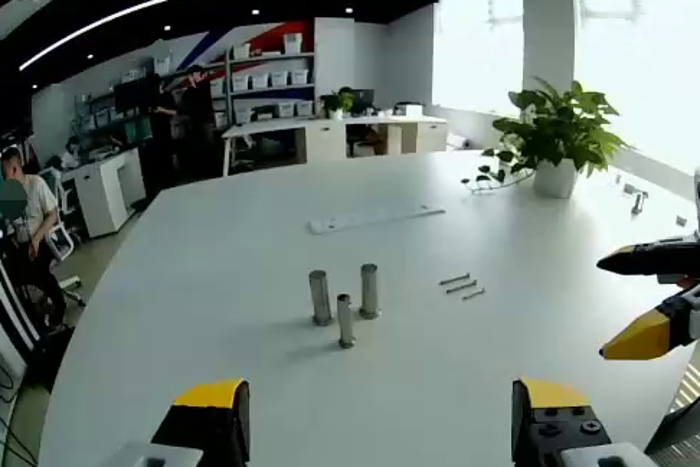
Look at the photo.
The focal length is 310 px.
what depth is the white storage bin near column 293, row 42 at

about 451.8 cm

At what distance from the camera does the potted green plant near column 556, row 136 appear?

about 69.1 cm

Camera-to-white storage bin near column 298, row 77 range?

about 486.7 cm

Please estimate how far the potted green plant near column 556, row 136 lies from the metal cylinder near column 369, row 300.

about 71.1 cm

